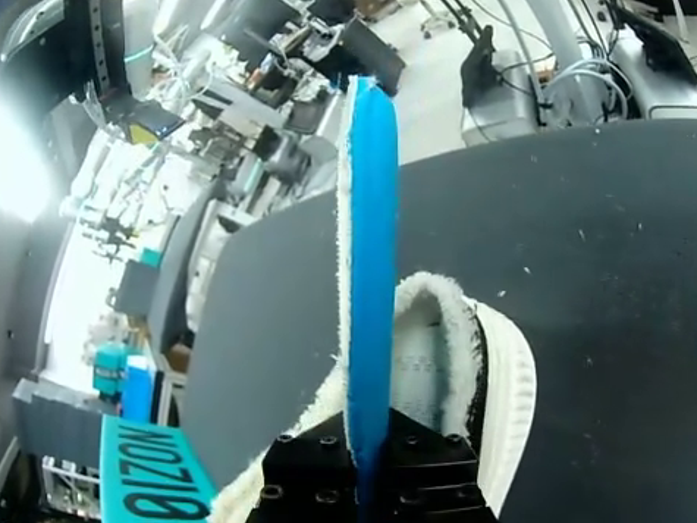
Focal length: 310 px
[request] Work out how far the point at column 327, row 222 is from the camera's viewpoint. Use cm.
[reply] 29.6 cm or so.
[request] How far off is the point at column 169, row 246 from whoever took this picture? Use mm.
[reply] It's 1796 mm away.
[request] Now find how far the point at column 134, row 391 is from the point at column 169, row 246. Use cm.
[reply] Roughly 107.2 cm in a straight line.
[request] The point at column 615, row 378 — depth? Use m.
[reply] Roughly 0.084 m.
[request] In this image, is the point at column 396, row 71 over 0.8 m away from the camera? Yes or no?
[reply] yes
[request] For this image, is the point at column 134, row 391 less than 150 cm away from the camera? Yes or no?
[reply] yes
